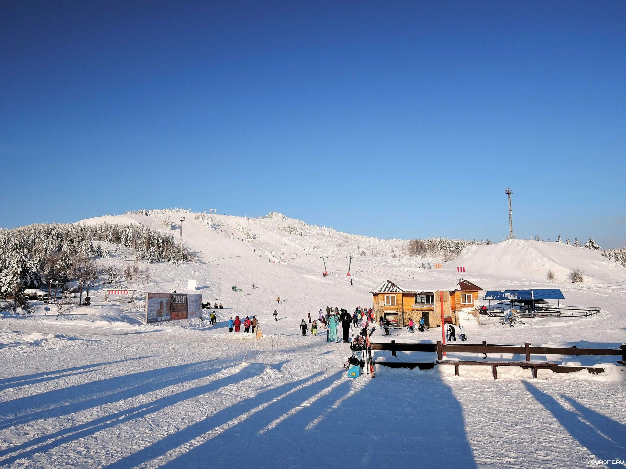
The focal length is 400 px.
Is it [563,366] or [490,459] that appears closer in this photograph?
[490,459]

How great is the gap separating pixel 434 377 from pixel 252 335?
1378cm

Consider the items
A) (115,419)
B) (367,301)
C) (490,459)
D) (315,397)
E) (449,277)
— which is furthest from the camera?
(449,277)

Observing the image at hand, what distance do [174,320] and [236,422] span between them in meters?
25.8

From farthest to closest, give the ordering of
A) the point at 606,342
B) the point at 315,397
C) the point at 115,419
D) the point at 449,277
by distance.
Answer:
the point at 449,277 > the point at 606,342 > the point at 315,397 > the point at 115,419

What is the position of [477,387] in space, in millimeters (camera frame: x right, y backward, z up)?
(4301, -10414, -4006)

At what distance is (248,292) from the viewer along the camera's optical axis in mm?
52500

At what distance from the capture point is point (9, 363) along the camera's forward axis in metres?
11.4

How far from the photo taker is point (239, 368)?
11.8 m

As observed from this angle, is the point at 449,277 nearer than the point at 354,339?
No

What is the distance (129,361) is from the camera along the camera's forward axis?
12.4 meters

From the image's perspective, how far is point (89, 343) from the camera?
16.6 m

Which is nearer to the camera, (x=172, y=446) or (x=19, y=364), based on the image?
(x=172, y=446)

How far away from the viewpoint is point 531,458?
5.81 meters

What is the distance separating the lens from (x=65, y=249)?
220 feet

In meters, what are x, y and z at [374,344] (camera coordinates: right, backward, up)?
(2.04, -13.10, -3.64)

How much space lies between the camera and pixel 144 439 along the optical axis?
19.8 ft

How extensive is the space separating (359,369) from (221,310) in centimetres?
3069

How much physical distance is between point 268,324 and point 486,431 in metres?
27.3

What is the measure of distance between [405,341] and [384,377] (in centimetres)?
861

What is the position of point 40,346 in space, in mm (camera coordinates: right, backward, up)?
(-10284, -15031, -4239)

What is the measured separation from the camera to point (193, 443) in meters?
5.91

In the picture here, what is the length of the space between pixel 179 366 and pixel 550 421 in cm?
977
